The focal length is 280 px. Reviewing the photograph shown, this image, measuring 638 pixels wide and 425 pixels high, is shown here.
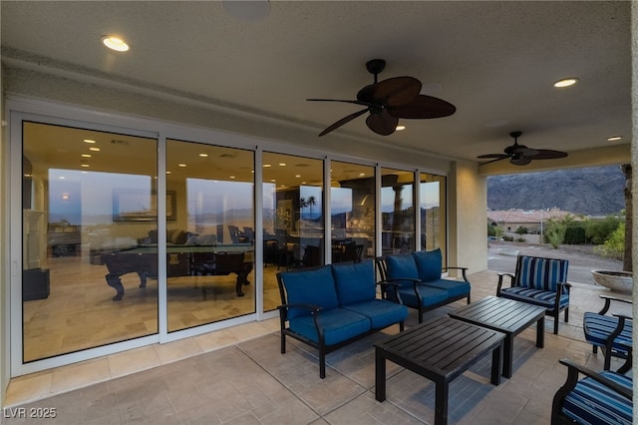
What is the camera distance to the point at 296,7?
184 cm

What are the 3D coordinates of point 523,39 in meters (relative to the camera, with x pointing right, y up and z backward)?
(1.63, 1.38, -2.21)

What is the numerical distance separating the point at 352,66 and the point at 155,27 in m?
1.62

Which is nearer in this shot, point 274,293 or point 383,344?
point 383,344

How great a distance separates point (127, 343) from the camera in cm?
318

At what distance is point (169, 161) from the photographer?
3.57 meters

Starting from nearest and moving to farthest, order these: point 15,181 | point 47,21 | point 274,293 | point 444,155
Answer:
point 47,21, point 15,181, point 274,293, point 444,155

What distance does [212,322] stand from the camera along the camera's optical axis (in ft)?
12.4

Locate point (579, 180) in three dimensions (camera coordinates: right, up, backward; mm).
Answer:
(19055, 2368, -20312)

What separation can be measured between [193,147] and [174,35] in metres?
1.91

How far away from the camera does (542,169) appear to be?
6.52 m

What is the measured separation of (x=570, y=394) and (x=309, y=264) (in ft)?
13.5

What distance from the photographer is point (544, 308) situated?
11.0ft

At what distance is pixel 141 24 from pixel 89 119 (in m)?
1.52

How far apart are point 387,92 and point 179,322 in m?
3.74

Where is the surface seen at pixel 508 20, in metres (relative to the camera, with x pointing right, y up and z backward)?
(1.36, 1.37, -1.99)

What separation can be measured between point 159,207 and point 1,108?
1498 mm

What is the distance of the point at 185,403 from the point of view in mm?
2287

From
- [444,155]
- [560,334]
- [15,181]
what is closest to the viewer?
[15,181]

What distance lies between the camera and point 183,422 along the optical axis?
6.79 ft

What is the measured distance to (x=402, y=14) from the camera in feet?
6.28

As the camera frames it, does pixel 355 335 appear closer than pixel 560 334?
Yes

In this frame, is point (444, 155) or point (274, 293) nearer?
point (274, 293)
